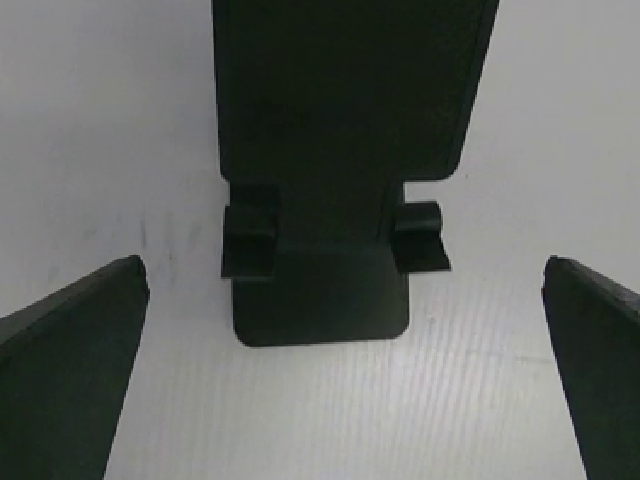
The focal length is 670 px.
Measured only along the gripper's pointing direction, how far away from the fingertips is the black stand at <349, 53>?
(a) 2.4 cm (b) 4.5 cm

(b) 4.5 cm

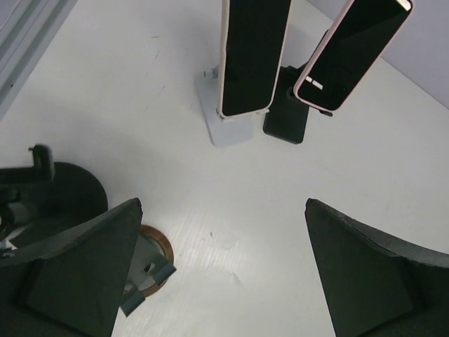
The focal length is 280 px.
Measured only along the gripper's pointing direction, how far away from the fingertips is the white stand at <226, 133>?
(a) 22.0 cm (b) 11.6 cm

(a) 22.0 cm

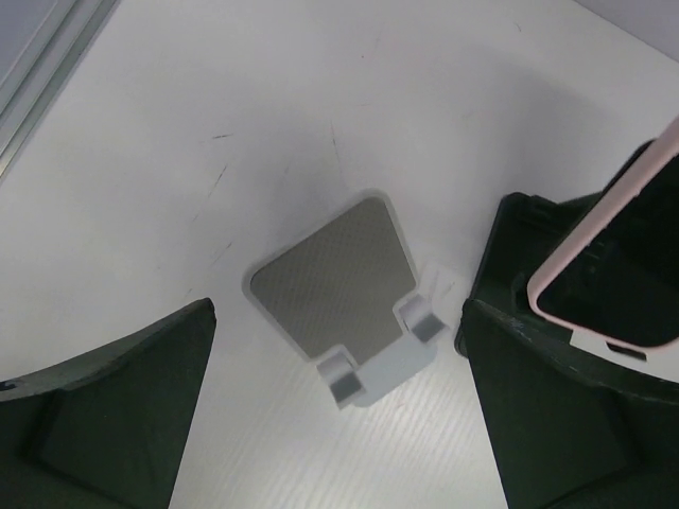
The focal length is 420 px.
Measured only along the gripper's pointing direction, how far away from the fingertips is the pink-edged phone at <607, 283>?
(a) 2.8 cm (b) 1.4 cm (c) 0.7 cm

(a) 2.8 cm

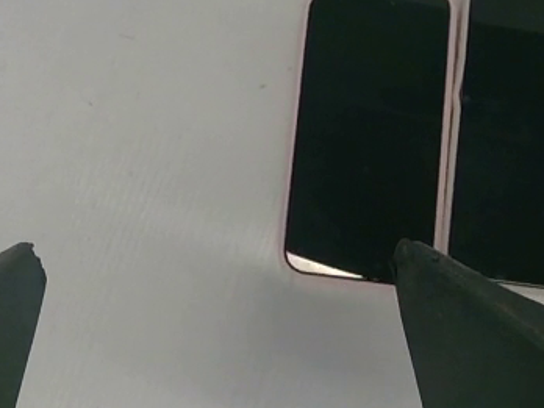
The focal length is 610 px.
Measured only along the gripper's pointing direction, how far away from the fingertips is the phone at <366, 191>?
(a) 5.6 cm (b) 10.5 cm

(b) 10.5 cm

